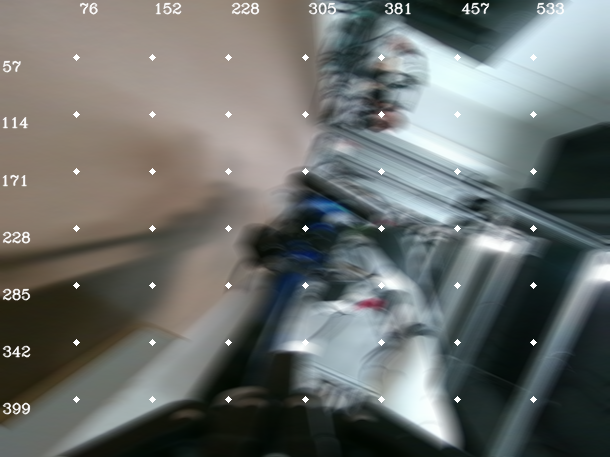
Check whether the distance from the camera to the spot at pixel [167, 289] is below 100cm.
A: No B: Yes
B

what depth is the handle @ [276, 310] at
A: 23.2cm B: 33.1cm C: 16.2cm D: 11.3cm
A

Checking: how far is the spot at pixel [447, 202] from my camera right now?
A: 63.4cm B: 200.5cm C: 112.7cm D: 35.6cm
B

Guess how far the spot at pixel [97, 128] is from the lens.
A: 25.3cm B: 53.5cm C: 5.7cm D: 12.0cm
A

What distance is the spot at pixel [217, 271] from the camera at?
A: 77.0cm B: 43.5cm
A

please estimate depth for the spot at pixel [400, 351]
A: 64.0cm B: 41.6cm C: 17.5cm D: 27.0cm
A

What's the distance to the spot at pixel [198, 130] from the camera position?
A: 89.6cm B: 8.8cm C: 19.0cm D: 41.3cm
D

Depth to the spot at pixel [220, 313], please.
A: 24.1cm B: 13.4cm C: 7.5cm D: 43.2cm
A

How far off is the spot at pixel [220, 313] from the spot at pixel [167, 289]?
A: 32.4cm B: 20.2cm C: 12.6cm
A

